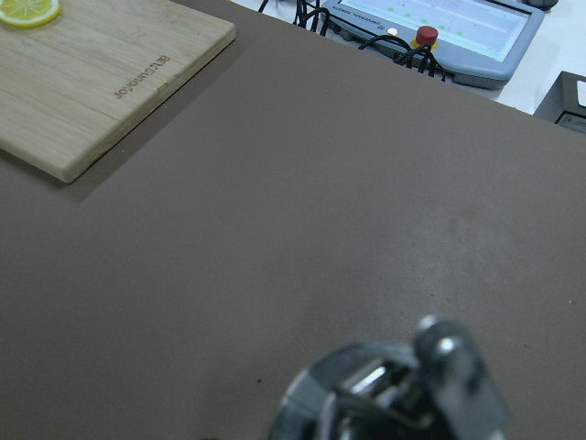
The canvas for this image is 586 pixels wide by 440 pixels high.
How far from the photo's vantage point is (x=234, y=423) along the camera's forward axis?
0.24m

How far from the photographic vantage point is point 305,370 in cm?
25.6

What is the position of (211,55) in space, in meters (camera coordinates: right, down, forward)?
(-0.082, -0.162, 0.421)

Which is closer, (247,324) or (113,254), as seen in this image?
(247,324)

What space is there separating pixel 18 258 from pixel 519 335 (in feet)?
1.12

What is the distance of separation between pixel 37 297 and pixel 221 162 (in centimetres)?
16.3

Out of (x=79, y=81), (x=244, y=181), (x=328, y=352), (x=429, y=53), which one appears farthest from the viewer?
(x=429, y=53)

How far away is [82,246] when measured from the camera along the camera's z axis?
11.73 inches

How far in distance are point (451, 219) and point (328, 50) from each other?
23.2 cm

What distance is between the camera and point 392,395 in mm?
190

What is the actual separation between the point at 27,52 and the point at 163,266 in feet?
0.87

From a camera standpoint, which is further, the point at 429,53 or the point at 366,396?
the point at 429,53

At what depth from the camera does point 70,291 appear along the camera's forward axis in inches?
10.96

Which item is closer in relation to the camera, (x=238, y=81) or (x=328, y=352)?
(x=328, y=352)

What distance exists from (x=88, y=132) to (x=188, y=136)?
7.8 centimetres

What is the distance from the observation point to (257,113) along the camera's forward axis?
38.8cm

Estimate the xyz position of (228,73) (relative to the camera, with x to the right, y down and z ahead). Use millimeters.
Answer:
(-65, -143, 418)

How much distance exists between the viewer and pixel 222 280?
28.9cm

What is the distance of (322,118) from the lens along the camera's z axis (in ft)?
1.27

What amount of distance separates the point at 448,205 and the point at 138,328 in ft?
0.80

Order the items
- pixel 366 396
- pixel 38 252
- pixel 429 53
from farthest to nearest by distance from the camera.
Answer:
pixel 429 53 > pixel 38 252 > pixel 366 396

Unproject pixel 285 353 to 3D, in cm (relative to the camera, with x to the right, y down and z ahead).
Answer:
(-0.6, 8.3, 26.3)

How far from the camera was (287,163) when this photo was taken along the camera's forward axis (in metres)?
0.35
